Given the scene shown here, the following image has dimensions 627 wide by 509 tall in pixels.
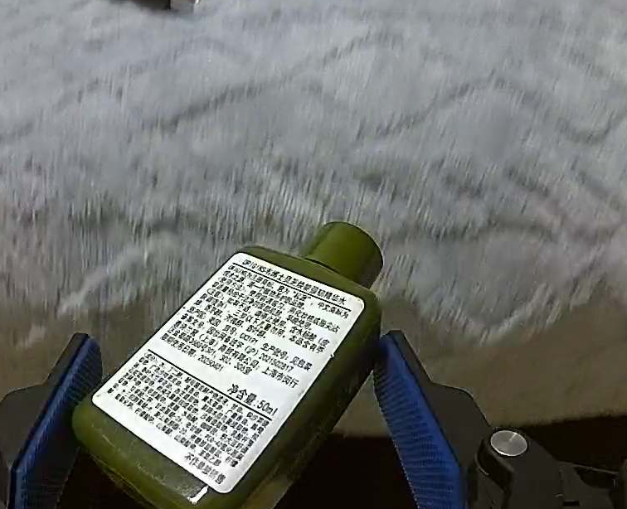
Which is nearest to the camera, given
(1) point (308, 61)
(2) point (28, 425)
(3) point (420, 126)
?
(2) point (28, 425)

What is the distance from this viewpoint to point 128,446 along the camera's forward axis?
0.084 meters

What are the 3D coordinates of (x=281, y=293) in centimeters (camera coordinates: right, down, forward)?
(-0.7, 0.8, 11.1)

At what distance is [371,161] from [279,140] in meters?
0.041

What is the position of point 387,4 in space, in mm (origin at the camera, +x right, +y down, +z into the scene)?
(48, -146, 275)

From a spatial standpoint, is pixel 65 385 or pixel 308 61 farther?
pixel 308 61

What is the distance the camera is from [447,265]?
206 millimetres

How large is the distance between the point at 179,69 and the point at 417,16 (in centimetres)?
13.6

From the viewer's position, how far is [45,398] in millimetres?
86

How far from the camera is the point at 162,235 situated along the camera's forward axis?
210 millimetres

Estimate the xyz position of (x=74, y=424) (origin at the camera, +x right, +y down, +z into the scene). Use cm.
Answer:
(-4.5, 3.4, 8.8)

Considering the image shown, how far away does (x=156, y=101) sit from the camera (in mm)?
232

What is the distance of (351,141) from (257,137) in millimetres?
41

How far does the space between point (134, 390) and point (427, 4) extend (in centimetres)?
27.0

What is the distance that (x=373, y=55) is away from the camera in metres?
0.240

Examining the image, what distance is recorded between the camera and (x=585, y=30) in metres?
0.260

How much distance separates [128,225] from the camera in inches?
8.30

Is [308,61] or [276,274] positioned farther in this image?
[308,61]

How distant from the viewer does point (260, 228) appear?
20.9 centimetres

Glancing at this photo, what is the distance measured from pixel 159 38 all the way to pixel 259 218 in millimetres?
147

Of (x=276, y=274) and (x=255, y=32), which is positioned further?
(x=255, y=32)

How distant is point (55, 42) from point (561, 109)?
1.031 feet

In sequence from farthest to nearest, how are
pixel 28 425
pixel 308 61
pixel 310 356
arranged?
pixel 308 61 > pixel 310 356 > pixel 28 425
